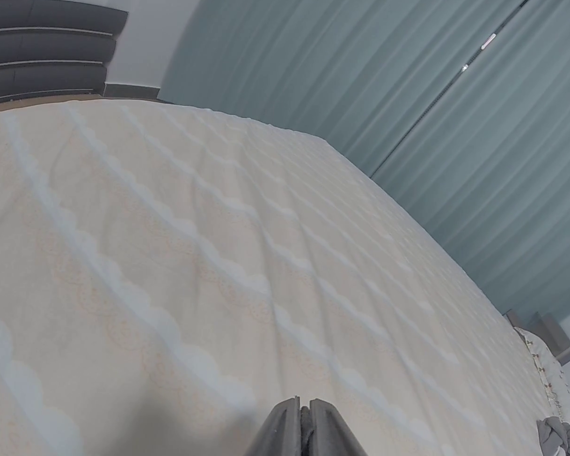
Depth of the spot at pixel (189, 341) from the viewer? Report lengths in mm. 128 mm
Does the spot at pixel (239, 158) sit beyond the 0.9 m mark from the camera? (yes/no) no
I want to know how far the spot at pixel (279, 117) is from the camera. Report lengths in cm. 149.9 cm
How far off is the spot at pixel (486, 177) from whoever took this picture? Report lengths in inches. 42.9 in
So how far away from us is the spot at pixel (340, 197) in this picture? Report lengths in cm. 52.7 cm
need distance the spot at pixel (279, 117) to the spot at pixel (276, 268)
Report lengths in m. 1.469 m
